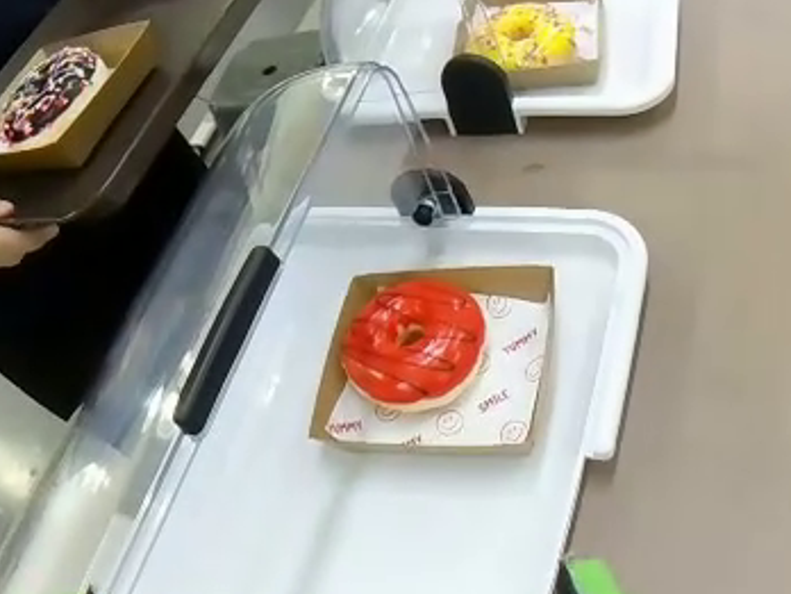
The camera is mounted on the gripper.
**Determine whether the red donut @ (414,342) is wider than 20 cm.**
no

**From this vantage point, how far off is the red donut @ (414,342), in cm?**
51.9

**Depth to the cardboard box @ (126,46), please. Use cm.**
55.4

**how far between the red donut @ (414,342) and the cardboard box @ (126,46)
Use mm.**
292

